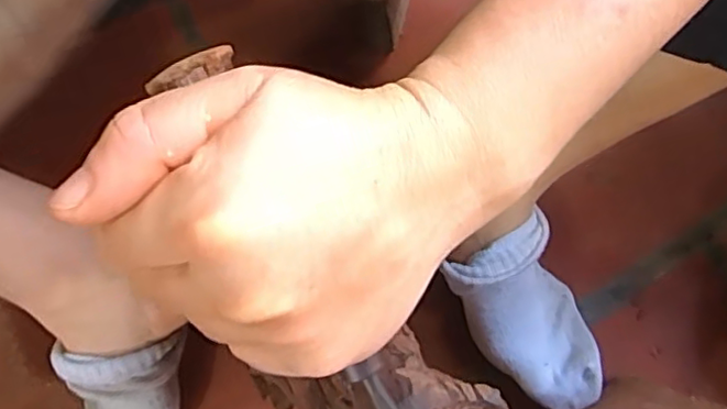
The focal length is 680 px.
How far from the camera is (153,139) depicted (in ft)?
0.589

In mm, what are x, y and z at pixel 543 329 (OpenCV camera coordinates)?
(129, 88, 476)

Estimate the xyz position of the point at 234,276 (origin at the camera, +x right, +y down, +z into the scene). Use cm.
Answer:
(-3.0, 1.7, 16.9)

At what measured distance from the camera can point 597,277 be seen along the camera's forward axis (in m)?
0.521

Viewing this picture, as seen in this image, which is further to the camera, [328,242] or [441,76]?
[441,76]

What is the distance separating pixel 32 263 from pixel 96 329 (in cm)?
5.3

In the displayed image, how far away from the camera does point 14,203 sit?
1.333ft

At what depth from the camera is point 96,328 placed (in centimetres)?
43.6

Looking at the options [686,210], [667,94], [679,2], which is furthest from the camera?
[686,210]

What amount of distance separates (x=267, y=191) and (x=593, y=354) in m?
0.370

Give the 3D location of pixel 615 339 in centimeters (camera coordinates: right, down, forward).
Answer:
(19.2, 10.2, 50.5)

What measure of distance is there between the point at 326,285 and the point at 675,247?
1.378 ft

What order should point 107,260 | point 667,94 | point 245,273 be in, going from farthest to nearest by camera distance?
point 667,94, point 107,260, point 245,273

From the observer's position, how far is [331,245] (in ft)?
0.594

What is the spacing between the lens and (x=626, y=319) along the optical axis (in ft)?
1.667

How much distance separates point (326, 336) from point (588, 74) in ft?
0.368

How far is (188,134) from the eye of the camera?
18.2cm

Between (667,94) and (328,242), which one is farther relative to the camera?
(667,94)

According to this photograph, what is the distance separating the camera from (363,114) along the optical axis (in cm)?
19.3

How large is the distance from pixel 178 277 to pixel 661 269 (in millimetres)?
425

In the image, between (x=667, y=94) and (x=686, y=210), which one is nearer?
(x=667, y=94)

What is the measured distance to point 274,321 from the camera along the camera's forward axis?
0.178 metres

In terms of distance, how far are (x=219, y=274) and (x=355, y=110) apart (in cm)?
5.8
